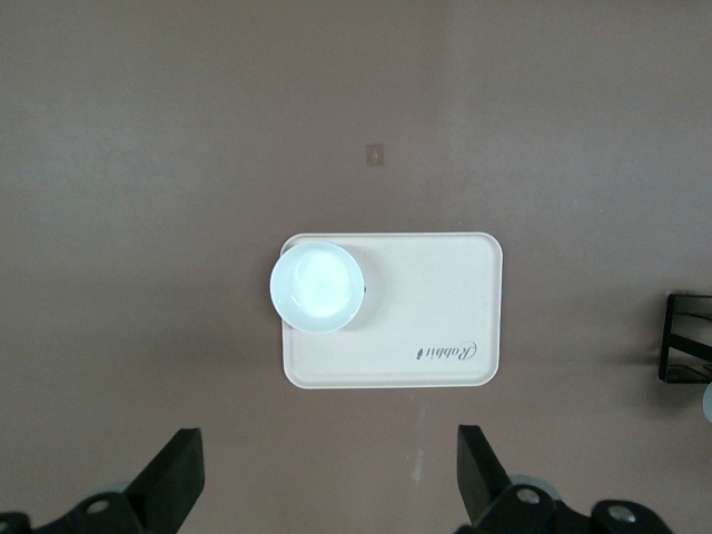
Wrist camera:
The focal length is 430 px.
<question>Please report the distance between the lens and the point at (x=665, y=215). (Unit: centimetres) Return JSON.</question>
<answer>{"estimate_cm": 60.1}</answer>
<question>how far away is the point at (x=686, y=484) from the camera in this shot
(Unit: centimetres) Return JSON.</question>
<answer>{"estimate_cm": 65.0}</answer>
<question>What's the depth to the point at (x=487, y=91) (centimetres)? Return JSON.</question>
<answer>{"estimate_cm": 57.5}</answer>
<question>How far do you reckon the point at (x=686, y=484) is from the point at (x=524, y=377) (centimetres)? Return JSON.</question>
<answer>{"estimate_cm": 30.8}</answer>
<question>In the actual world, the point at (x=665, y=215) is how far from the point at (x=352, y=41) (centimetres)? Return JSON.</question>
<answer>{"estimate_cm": 49.5}</answer>
